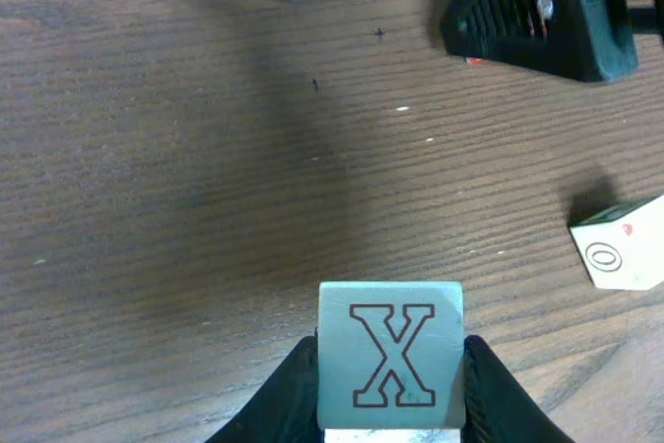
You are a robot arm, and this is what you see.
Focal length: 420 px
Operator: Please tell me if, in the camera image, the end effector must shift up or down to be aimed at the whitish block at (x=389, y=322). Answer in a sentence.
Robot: The gripper should go up.
